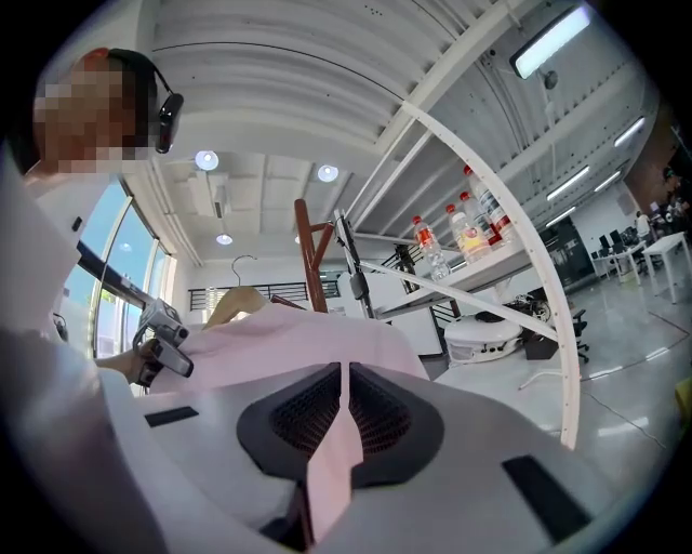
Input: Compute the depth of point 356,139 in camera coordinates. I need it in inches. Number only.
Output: 44.2
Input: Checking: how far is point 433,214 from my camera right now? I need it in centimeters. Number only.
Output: 80.1
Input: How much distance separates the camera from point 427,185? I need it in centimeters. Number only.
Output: 59.1
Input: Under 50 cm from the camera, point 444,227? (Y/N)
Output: N
